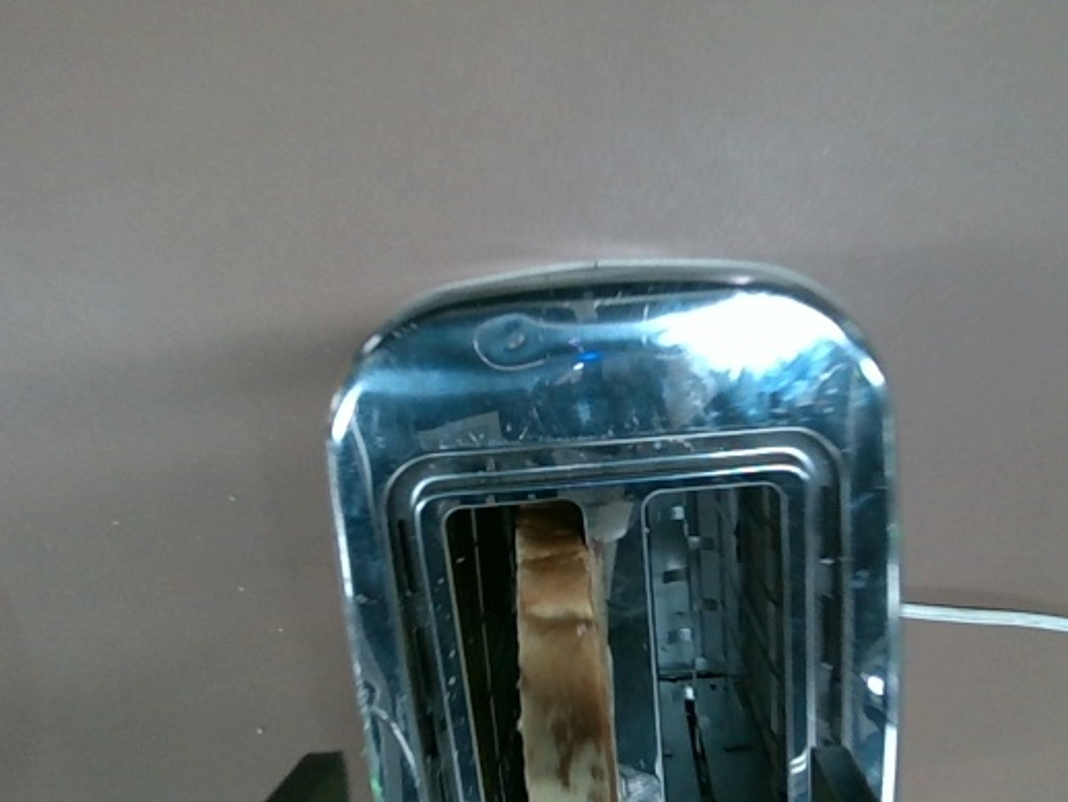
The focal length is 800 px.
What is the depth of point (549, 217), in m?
0.362
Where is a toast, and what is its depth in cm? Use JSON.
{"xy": [561, 681], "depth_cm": 17.2}
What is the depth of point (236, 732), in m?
0.422
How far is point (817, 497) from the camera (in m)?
0.212
